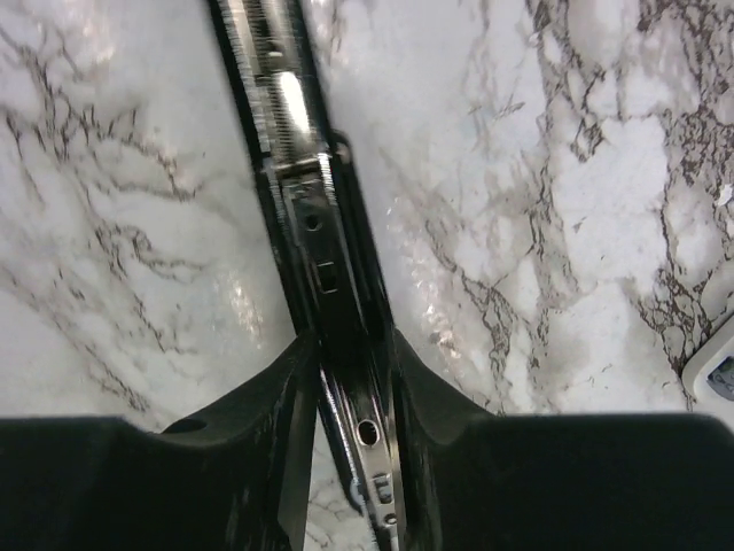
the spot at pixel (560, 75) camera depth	0.14 metres.
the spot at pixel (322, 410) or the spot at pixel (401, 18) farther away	The spot at pixel (322, 410).
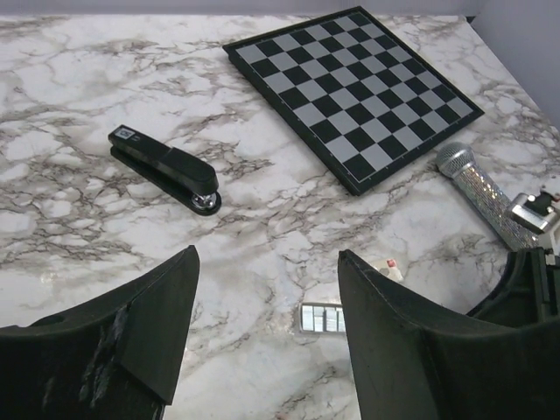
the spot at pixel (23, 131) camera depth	0.41 metres.
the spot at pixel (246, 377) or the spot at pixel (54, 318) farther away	The spot at pixel (246, 377).
